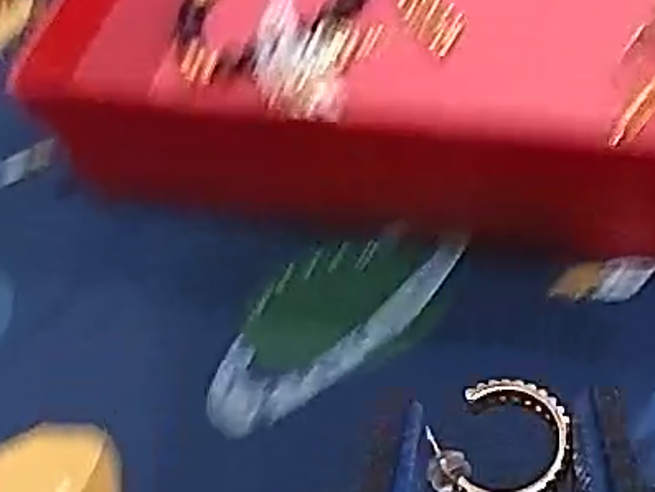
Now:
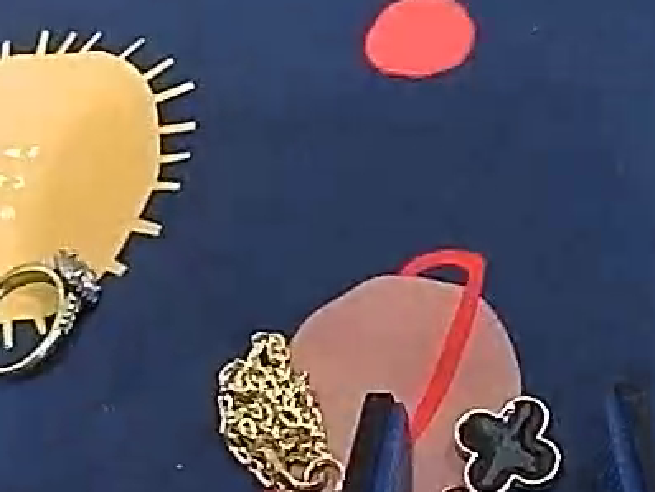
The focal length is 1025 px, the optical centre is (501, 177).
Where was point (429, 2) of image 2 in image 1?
out of view
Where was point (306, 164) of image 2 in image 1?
out of view
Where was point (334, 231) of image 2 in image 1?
out of view
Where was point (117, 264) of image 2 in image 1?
out of view
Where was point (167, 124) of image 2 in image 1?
out of view
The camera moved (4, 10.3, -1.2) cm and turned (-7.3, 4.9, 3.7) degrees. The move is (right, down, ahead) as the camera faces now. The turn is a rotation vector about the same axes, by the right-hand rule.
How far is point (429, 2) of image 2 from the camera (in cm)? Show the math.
In image 1: out of view, so can't triangulate
Depth by eye ≈ 17.9 cm
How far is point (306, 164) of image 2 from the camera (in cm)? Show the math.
In image 1: out of view, so can't triangulate
Depth by eye ≈ 16.1 cm
